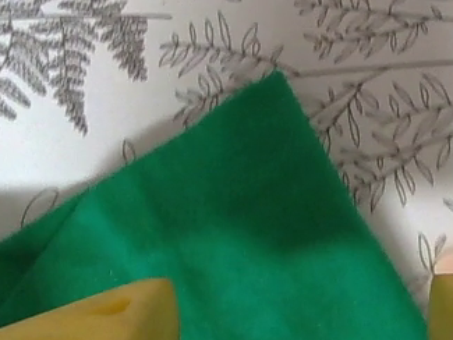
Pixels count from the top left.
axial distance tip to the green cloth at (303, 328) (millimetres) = 20
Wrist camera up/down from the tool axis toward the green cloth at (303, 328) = down
